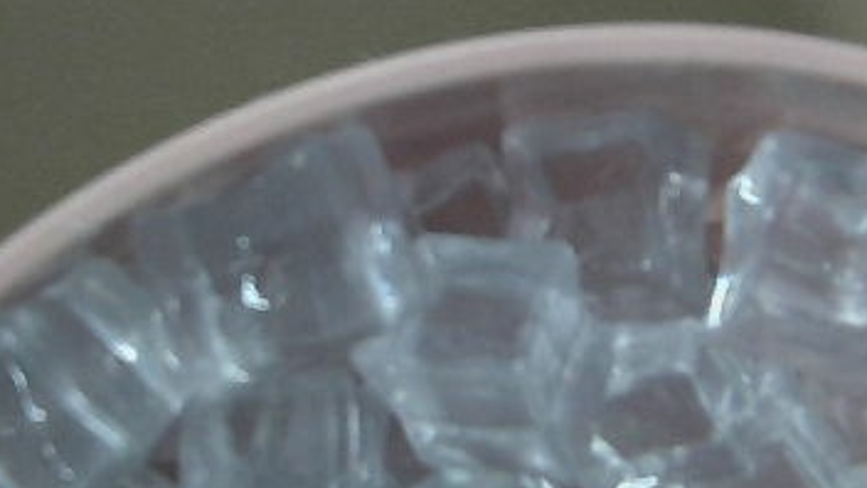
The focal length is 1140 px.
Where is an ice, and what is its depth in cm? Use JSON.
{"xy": [612, 183], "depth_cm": 13.8}
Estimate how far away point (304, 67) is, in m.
0.199
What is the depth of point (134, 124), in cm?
19.7
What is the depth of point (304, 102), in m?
0.102
